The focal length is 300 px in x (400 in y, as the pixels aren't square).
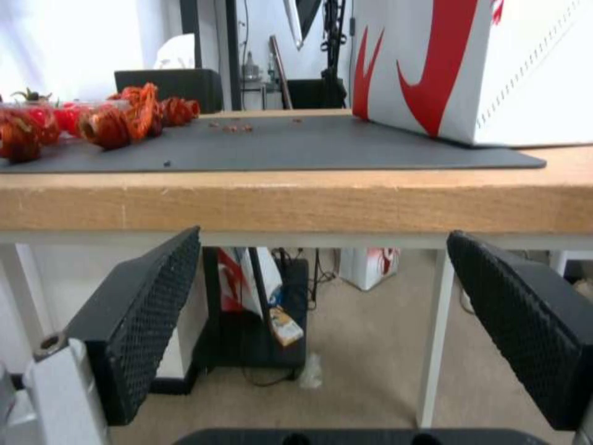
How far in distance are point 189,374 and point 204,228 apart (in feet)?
3.568

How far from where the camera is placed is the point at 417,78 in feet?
0.964

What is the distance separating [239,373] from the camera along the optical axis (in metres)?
1.157

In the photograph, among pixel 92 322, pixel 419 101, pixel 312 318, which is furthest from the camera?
pixel 312 318

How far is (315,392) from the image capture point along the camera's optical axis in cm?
108.2

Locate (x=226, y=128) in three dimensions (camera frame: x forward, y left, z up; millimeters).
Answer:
(402, 96, 95)

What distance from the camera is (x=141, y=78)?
706mm

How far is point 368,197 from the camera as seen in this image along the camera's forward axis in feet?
0.552

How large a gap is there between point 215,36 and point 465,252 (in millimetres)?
1257

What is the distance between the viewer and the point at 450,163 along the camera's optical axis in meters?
0.197

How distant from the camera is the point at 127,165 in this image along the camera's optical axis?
215mm

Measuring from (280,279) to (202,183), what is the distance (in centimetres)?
126.5

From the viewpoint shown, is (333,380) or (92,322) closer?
(92,322)

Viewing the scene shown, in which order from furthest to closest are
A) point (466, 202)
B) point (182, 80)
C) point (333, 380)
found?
point (333, 380), point (182, 80), point (466, 202)

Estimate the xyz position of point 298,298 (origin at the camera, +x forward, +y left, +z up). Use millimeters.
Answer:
(1428, 1, -271)

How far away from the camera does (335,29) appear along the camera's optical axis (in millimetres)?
1954

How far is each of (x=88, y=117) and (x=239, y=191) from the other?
0.577 ft

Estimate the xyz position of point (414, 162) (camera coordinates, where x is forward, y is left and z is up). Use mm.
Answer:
(203, -79, 31)

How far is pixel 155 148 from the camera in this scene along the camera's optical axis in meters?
0.275

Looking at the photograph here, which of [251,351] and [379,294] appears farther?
[379,294]

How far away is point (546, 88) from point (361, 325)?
1235mm

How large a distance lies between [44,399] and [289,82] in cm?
287.2

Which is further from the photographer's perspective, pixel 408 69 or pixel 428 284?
pixel 428 284
